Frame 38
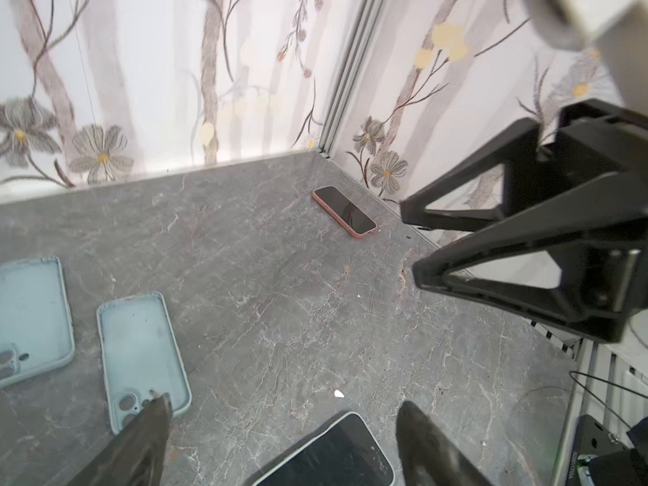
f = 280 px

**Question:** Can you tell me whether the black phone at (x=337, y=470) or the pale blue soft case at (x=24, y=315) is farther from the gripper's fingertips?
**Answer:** the pale blue soft case

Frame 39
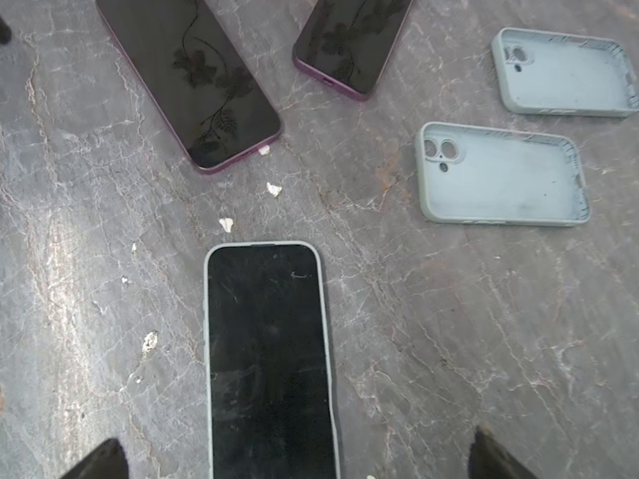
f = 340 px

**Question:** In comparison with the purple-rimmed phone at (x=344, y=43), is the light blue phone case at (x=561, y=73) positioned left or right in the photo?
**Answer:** right

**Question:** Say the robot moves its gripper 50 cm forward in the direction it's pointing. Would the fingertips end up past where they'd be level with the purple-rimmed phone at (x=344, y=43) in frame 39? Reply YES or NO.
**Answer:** YES

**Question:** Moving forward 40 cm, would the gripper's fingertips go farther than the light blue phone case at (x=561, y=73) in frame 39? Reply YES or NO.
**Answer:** YES

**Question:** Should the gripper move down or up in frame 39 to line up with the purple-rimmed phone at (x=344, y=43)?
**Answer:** up

